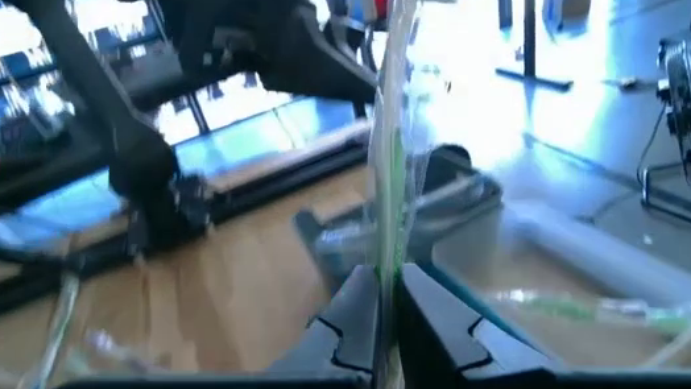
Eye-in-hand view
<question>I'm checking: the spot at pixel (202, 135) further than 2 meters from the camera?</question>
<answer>yes</answer>
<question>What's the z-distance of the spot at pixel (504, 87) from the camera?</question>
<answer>about 318.1 centimeters</answer>
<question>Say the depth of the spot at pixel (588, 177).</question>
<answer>about 198.6 centimeters</answer>
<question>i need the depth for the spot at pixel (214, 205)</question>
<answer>about 67.7 centimeters</answer>
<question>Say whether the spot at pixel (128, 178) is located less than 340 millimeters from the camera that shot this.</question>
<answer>no</answer>
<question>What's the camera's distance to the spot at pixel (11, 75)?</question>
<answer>about 285.0 centimeters</answer>
